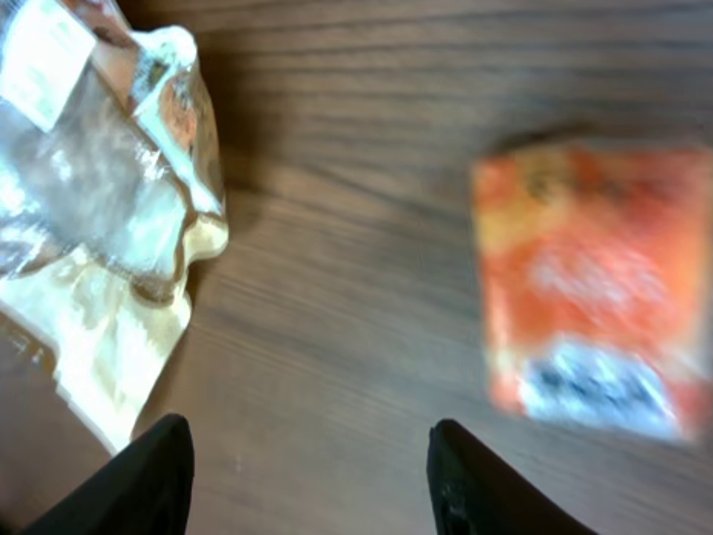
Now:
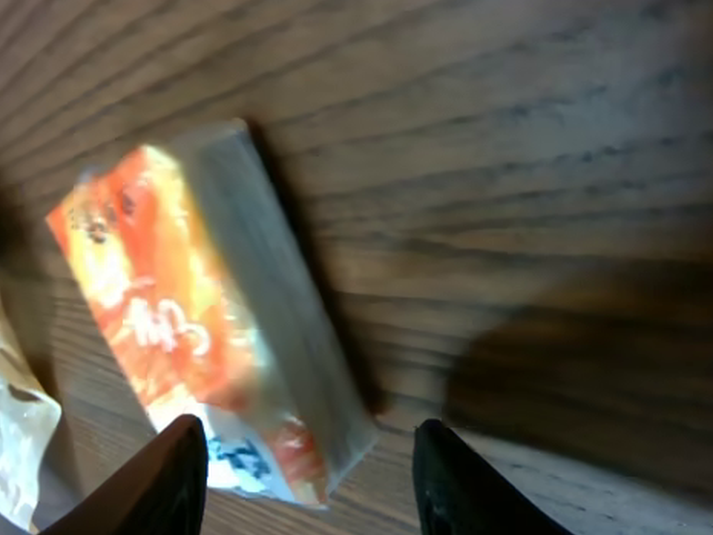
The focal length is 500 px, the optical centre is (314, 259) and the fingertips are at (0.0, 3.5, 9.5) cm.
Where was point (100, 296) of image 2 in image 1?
[492, 242]
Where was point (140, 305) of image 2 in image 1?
[553, 260]
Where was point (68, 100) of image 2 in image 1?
[439, 41]
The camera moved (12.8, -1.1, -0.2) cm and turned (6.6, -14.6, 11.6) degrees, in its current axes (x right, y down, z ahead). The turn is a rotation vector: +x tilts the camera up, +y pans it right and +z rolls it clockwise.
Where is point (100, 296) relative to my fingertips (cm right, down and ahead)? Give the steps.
In image 1: (492, 242)
Lens distortion: small
Without the rotation = (492, 242) rotated by (-6.6, 14.6, -11.6) degrees = (650, 247)
Parallax in x = 650 - 100 = 550 px
Pixels from centre = 650 - 314 = 336 px
Depth = (focal length · move right - pixels from centre · move ahead) / parallax = (500 · 12.8 - 336 · (-0.2)) / 550 = (6400 - (-67.2)) / 550 = 6467.2 / 550 = 11.8 cm
Right of the camera = (x - centre x) · depth / focal length = (100 - 314) · 11.8 / 500 = -5.1 cm
Down from the camera = (y - centre y) · depth / focal length = (296 - 259) · 11.8 / 500 = 0.9 cm
Offset = (right, down, depth) - fingertips = (-5.1, 0.9, 11.8) - (0.0, 3.5, 9.5) = (-5.1, -2.6, 2.3) cm
Between the fingers? no
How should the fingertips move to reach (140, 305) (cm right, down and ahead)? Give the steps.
In image 1: (553, 260)
Lens distortion: small
Without the rotation = (553, 260) rotated by (-6.6, 14.6, -11.6) degrees = (736, 252)
Parallax in x = 736 - 140 = 596 px
Pixels from centre = 736 - 314 = 422 px
Depth = (focal length · move right - pixels from centre · move ahead) / parallax = (500 · 12.8 - 422 · (-0.2)) / 596 = (6400 - (-84.4)) / 596 = 6484.4 / 596 = 10.9 cm
Right of the camera = (x - centre x) · depth / focal length = (140 - 314) · 10.9 / 500 = -3.8 cm
Down from the camera = (y - centre y) · depth / focal length = (305 - 259) · 10.9 / 500 = 1.0 cm
Offset = (right, down, depth) - fingertips = (-3.8, 1.0, 10.9) - (0.0, 3.5, 9.5) = (-3.8, -2.5, 1.4) cm
Between the fingers? no
